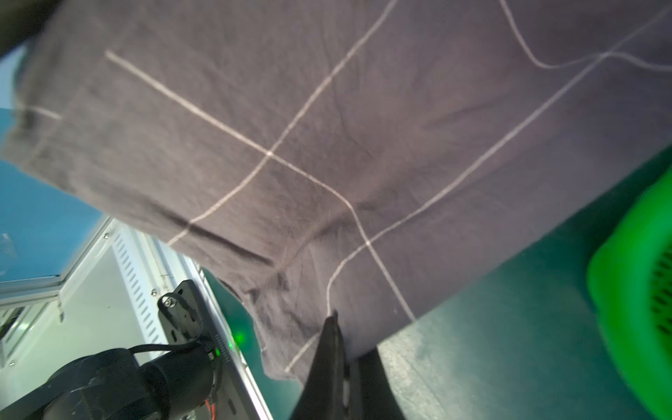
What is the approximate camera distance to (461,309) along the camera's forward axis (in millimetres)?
205

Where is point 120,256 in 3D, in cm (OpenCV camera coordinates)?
(-35.8, 8.3, 39.4)

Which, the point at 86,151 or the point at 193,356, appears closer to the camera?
the point at 86,151

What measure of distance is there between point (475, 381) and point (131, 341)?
1.492 feet

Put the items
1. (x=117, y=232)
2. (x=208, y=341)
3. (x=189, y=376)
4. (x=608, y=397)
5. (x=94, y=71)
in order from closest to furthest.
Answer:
(x=94, y=71) → (x=608, y=397) → (x=189, y=376) → (x=208, y=341) → (x=117, y=232)

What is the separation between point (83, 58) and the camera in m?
0.061

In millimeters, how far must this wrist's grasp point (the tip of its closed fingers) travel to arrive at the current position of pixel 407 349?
159

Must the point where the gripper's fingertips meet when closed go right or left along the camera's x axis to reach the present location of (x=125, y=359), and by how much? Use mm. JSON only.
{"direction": "left", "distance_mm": 183}

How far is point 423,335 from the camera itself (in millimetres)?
214

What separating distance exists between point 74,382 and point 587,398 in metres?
0.368

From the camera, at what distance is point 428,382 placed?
0.681 ft

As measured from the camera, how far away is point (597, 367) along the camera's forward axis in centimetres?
17.1

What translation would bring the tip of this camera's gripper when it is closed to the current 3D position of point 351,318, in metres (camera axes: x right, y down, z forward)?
(0.006, -0.012, -0.009)

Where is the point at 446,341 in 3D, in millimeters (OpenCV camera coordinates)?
(99, 113, 206)

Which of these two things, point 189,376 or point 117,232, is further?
point 117,232

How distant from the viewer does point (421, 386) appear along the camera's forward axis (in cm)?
20.9

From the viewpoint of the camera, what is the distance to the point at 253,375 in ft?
0.897

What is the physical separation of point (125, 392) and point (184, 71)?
247mm

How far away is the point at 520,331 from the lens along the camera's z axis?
0.189 metres

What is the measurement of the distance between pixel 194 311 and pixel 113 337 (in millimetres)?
198

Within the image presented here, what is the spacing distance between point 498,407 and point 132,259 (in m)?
0.501

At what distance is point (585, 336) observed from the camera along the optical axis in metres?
0.176

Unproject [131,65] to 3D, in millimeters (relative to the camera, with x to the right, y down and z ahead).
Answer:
(-54, -34, 62)

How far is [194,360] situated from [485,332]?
0.298 meters

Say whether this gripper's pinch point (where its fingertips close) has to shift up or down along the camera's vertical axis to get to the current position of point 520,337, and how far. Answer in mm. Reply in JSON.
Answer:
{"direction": "down", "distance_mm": 49}

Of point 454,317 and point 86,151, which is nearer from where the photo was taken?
point 86,151

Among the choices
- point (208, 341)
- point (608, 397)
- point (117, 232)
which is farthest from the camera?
point (117, 232)
